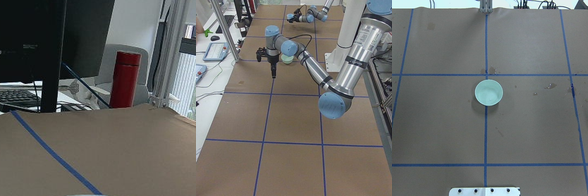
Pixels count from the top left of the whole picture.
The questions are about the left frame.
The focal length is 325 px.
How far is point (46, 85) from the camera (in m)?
0.727
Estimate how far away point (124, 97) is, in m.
0.832
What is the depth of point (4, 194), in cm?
37.0
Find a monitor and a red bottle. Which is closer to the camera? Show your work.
Monitor: pixel (12, 24), depth: about 70.5 cm
Red bottle: pixel (125, 79), depth: about 82.0 cm
Compare the depths: 70.5 < 82.0
Answer: monitor
